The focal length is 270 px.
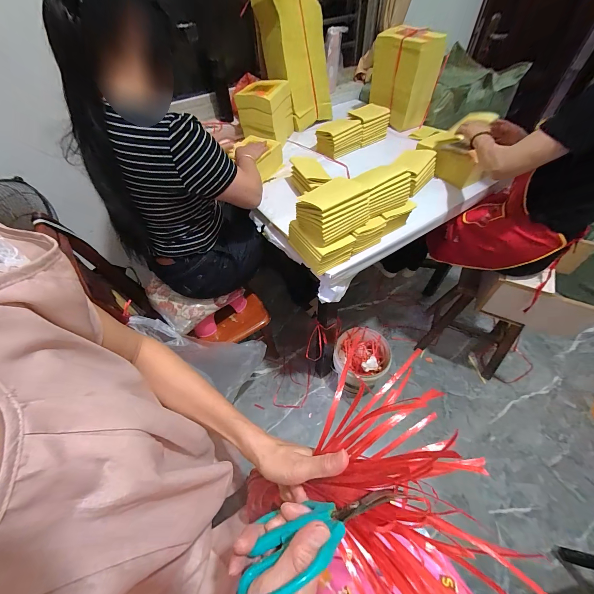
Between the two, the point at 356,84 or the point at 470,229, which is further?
the point at 356,84

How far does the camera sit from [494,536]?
0.987 m

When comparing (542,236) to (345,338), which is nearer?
(542,236)

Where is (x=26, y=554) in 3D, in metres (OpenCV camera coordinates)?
(-0.149, 0.141, 0.149)

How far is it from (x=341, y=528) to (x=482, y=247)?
3.165 ft

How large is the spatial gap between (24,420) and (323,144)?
1.190 m

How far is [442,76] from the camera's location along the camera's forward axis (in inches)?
49.19

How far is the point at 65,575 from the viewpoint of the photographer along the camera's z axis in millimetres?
159

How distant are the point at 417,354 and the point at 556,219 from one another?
825mm

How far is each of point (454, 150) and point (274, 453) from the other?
1.049 metres

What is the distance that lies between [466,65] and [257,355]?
1.740m

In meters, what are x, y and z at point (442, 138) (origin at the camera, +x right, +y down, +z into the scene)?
(0.490, -0.534, 0.913)

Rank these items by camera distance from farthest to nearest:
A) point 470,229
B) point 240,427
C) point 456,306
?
point 456,306 > point 470,229 > point 240,427

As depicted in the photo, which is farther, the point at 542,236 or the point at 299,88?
the point at 299,88

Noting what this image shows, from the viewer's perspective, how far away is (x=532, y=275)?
899mm

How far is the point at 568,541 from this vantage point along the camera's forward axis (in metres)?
0.986

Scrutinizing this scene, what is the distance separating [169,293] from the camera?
0.979 meters

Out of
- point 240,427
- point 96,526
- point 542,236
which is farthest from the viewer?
point 542,236

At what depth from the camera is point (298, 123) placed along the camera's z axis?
1219 mm

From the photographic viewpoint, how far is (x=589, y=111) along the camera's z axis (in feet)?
2.067

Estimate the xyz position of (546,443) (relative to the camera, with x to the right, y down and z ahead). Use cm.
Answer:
(108.8, 64.0, 118.3)

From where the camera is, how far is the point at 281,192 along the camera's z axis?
39.46 inches

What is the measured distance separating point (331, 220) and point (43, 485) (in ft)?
2.059
